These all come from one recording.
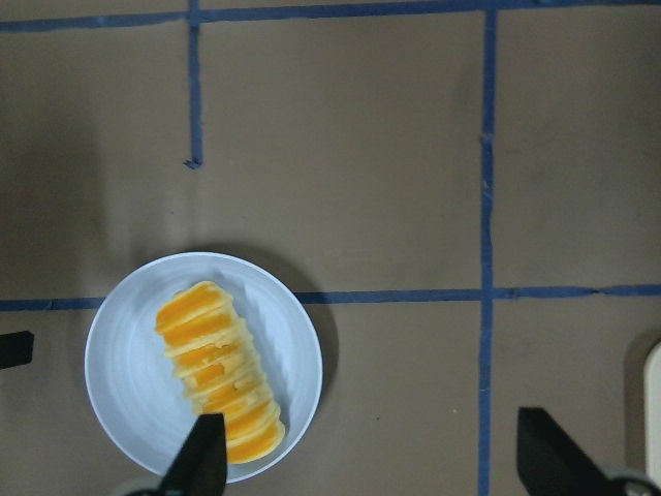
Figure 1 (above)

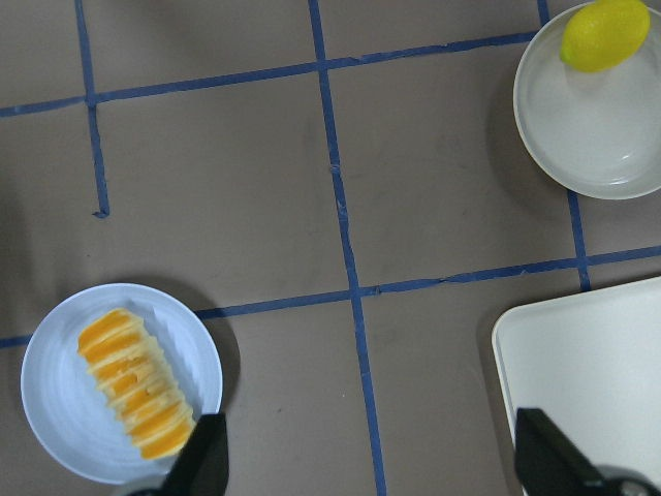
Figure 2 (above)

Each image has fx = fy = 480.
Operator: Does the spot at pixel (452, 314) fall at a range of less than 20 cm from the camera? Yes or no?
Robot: No.
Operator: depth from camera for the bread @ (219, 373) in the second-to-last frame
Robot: 38 cm.
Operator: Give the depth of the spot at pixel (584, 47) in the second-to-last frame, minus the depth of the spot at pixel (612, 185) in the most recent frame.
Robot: -10 cm.
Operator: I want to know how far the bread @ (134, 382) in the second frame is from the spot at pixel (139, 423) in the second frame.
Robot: 4 cm.
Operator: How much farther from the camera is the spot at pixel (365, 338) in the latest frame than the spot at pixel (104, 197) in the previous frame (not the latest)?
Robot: 8 cm.
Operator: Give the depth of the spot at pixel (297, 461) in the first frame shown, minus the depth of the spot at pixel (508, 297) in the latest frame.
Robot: -7 cm.
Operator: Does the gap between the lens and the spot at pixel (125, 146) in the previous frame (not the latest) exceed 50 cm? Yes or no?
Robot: No.
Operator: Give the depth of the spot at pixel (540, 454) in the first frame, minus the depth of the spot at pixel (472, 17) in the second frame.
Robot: -37 cm.
